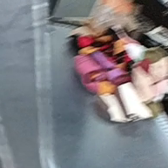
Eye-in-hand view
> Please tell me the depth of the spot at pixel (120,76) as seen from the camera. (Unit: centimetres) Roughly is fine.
69 cm
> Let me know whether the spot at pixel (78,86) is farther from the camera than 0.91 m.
no
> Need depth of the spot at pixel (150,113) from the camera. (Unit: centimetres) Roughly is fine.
67 cm
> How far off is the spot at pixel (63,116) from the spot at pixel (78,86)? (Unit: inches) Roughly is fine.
5 in
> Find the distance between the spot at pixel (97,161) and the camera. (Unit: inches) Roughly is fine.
20 in
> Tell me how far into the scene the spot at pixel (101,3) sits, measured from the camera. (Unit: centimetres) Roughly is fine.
87 cm
